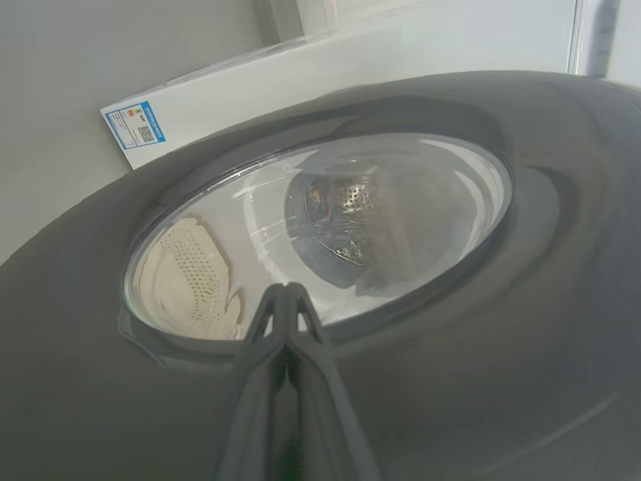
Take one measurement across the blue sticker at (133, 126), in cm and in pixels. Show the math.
Actual span ≈ 6.9 cm
Edges: (128, 106), (139, 146)
Apparent span = √((139 - 128)² + (146 - 106)²) = 41 px
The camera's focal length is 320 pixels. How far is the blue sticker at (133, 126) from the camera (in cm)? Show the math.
Depth = focal length · actual span / apparent span = 320 · 6.9 / 41 = 53.9 cm
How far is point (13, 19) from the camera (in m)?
0.470
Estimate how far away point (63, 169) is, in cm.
53.7
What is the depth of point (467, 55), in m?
0.357
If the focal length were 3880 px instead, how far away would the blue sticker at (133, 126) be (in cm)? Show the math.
Depth = focal length · actual span / apparent span = 3880 · 6.9 / 41 = 653.0 cm
